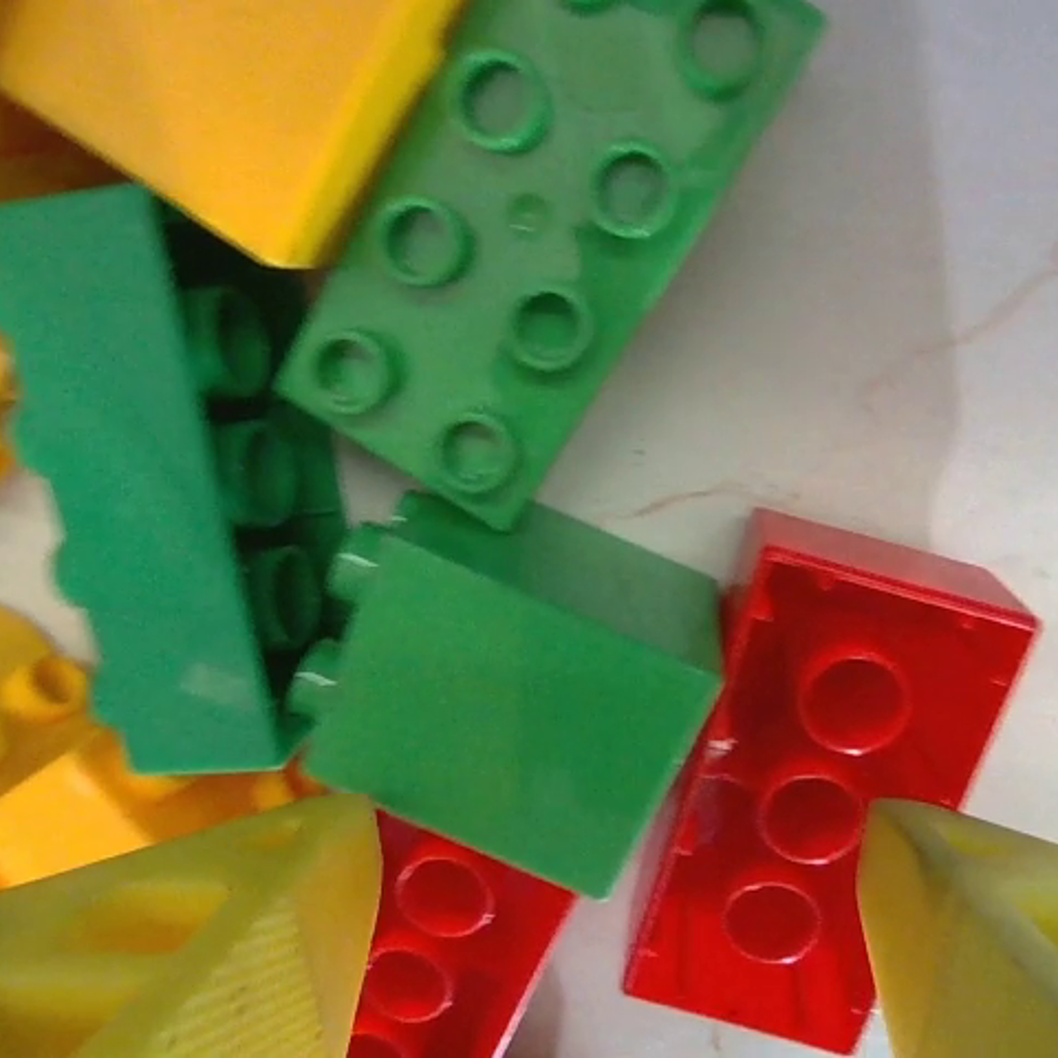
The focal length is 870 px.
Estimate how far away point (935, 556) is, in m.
0.114
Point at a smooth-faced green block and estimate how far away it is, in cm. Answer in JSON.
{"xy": [505, 706], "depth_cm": 9.3}
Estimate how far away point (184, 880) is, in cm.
7.1
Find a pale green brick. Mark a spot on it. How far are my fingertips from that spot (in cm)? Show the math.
Where the fingertips would meet: pixel (623, 838), depth ≈ 9.4 cm
Pale green brick: pixel (549, 241), depth ≈ 9.0 cm
Forward = object depth - fingertip depth = 9.0 - 9.4 = -0.4 cm
Right of the fingertips ≈ -0.8 cm
Down from the fingertips ≈ -6.3 cm
Total distance = √(forward² + right² + down²) = √((-0.4)² + (-0.8)² + (-6.3)²) = 6.4 cm
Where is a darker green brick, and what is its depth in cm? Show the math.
Position in the image: (131, 463)
Opposite edges: (118, 185), (229, 770)
Span in the image = √((229 - 118)² + (770 - 185)²) = 595 px
Real span ≈ 6.3 cm
Depth = focal length × real span / span in the image = 870 × 6.3 / 595 = 9.2 cm
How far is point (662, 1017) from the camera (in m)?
0.141
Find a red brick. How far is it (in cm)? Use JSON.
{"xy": [847, 772], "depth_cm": 10.3}
